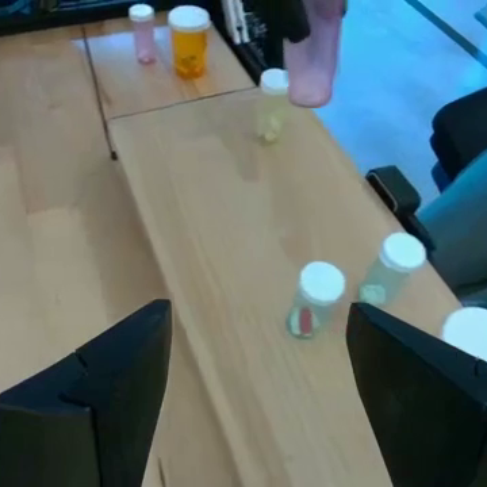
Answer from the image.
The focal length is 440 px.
Question: depth from camera for the small white-capped bottle at pixel (318, 291)
A) 127 millimeters
B) 91 millimeters
C) 252 millimeters
D) 179 millimeters
Answer: C

Question: Please say if the small white-capped bottle at pixel (318, 291) is on the left or right of the tool.
A) right
B) left
Answer: A

